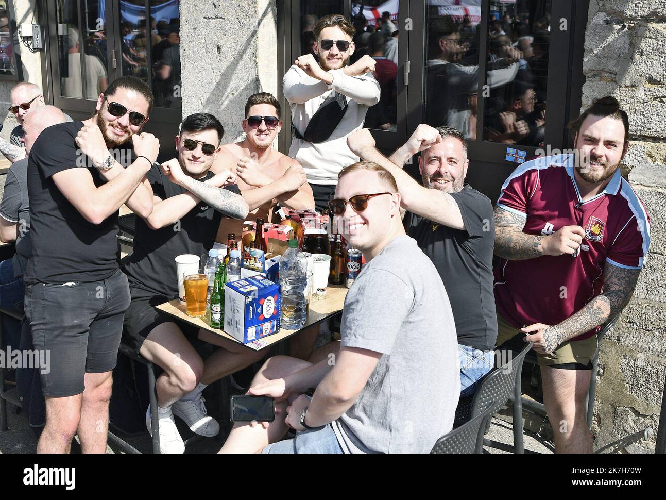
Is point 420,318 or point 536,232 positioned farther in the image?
point 536,232

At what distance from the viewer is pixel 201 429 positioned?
11.6 feet

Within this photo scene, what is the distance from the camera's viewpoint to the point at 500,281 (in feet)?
11.9

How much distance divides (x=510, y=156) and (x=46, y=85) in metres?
5.92

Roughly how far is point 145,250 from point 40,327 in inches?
30.5

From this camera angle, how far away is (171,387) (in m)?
3.26

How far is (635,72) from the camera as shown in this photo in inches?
136

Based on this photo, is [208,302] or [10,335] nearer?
[208,302]

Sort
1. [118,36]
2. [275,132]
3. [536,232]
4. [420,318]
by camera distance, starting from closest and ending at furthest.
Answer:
[420,318]
[536,232]
[275,132]
[118,36]

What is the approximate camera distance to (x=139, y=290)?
3.49 metres

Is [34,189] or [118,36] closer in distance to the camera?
[34,189]

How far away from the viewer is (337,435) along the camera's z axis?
234 centimetres

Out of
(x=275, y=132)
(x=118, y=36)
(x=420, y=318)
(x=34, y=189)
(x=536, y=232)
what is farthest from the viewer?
(x=118, y=36)

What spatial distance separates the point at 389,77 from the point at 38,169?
109 inches

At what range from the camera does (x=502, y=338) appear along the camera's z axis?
140 inches

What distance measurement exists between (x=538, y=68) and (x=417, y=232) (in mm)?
1538

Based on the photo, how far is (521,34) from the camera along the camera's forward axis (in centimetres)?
408

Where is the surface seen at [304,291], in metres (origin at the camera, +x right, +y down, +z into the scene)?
(-0.14, 0.21, 3.11)

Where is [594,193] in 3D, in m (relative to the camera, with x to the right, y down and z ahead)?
(1.38, -0.30, 3.31)

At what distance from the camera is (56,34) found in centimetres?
745

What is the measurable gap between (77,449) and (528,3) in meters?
3.88

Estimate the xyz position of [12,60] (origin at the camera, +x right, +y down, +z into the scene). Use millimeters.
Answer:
(-3879, -2292, 7573)

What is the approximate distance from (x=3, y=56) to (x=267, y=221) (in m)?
5.49
